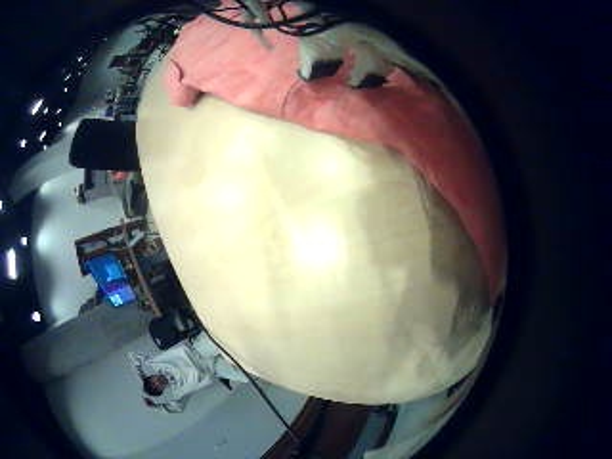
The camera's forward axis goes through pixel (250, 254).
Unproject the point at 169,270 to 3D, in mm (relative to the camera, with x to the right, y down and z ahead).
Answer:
(-1106, 221, 1800)

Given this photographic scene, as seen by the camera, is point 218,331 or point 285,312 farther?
point 218,331

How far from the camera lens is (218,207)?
13.0cm

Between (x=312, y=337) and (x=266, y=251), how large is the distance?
85mm

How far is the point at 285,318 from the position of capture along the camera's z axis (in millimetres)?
121

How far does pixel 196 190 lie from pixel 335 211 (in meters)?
0.140

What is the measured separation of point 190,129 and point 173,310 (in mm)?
1974

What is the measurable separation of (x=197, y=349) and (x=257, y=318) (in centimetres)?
118.8

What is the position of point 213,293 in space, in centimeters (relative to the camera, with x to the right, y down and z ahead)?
(-5.3, 5.7, 20.1)

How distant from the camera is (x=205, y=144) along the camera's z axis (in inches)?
4.43

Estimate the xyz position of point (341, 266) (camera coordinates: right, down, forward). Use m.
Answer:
(0.054, 0.007, 0.076)

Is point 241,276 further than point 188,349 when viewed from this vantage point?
No

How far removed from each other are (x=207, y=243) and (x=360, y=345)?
0.585 feet

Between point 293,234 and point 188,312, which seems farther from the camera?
point 188,312

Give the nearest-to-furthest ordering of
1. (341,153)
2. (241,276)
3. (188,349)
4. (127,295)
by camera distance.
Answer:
(341,153)
(241,276)
(188,349)
(127,295)

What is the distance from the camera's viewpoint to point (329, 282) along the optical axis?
3.29 inches

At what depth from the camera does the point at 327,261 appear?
81mm

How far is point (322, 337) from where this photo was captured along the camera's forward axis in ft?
0.329

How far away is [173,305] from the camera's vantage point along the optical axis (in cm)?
171.8

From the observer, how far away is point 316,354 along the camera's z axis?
0.110 metres

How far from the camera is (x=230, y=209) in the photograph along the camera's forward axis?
0.395 ft

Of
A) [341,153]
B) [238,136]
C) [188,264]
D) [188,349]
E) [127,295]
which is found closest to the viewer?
[341,153]

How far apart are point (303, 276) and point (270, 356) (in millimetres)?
138
